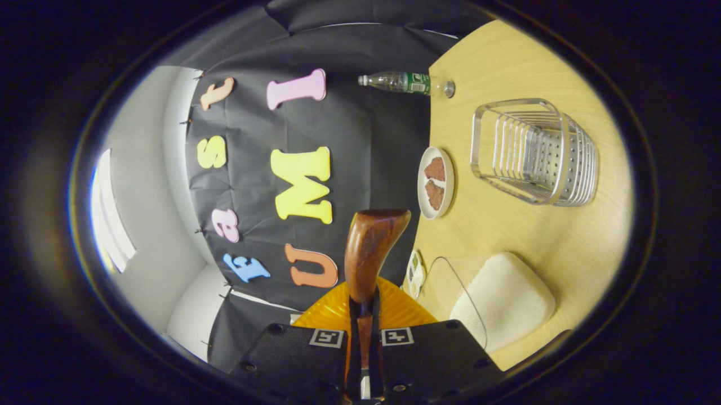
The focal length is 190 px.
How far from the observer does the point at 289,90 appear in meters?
0.538

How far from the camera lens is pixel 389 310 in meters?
0.078

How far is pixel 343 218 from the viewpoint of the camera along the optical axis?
77.3cm

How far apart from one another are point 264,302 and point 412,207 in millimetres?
1208

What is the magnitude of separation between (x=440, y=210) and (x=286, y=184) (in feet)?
2.125

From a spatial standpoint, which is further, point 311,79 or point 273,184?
point 273,184

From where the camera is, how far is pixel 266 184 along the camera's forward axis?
0.763 meters

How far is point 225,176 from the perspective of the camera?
29.71 inches

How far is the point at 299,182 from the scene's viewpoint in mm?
740

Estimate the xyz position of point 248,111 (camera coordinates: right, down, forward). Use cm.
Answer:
(-52.6, -50.5, 60.3)

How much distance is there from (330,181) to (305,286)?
696 mm

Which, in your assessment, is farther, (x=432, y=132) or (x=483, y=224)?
(x=432, y=132)

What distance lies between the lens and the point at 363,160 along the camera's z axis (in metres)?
0.659

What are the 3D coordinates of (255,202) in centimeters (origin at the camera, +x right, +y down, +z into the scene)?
(-53.2, -2.0, 79.4)

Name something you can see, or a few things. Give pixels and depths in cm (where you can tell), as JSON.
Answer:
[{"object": "brown wooden spoon", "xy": [368, 253], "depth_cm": 8.2}, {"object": "wire chopstick holder", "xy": [535, 152]}]

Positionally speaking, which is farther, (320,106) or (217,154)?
(217,154)

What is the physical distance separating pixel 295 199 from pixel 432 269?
0.646m

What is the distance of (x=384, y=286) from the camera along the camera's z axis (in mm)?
106
